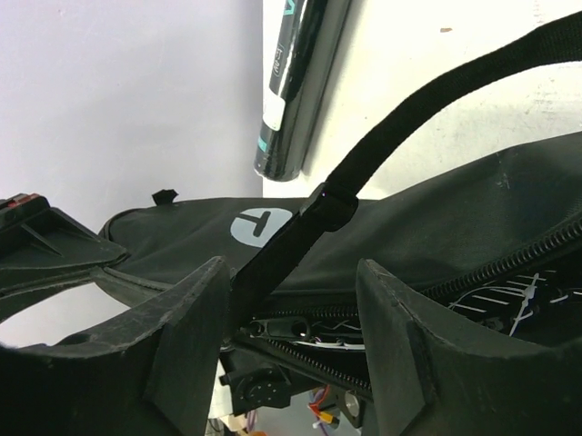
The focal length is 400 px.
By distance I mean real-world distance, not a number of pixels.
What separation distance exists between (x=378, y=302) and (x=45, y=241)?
250 mm

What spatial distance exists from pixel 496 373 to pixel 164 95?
2.165ft

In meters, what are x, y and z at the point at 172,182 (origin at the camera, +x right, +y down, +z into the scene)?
(-0.206, -0.062, 0.691)

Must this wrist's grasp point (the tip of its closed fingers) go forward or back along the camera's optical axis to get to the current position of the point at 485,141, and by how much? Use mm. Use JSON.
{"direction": "forward", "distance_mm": 137}

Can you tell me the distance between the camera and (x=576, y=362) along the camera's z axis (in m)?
0.036

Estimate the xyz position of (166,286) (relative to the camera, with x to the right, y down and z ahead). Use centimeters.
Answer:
(-6.9, 3.9, 22.3)

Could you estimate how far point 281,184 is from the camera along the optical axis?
2.073 ft

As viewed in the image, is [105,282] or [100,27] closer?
[105,282]

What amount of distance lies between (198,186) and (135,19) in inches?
10.97

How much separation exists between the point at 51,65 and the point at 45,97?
4.5 cm

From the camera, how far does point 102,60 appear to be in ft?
1.879

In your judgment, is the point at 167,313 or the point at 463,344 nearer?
the point at 463,344

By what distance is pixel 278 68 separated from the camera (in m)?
0.445

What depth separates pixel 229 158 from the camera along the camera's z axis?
71.9 cm

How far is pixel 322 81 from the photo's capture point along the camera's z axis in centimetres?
45.5

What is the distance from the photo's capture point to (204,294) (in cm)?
10.6

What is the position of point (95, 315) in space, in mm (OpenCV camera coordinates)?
(-346, 174, 704)

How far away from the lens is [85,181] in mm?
628

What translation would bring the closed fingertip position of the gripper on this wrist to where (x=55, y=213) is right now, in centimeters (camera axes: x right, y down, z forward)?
(-17.2, -2.2, 13.9)

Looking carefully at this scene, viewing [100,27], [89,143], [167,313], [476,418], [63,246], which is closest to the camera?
[476,418]

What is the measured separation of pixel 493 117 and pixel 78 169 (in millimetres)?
583

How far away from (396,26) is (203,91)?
38.2cm

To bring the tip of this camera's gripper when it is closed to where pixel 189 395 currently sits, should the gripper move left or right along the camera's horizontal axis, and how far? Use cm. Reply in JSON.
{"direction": "left", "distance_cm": 2.4}

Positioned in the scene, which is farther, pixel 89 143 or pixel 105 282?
pixel 89 143

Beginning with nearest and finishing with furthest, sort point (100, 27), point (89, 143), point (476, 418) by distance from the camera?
point (476, 418) < point (100, 27) < point (89, 143)

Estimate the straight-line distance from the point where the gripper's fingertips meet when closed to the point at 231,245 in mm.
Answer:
126

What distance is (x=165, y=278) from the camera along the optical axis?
0.237m
